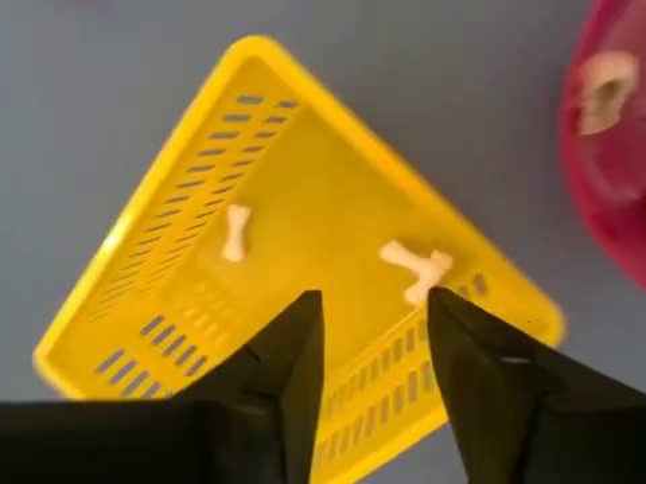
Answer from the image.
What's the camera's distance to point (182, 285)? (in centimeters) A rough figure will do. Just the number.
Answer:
20
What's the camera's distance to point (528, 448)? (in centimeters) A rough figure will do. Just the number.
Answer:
6
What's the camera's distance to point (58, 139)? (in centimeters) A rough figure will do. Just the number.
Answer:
20
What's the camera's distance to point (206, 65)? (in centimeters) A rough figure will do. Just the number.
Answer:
17
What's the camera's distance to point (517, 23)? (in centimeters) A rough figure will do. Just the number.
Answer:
14
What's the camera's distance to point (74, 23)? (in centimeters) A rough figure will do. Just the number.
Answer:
18
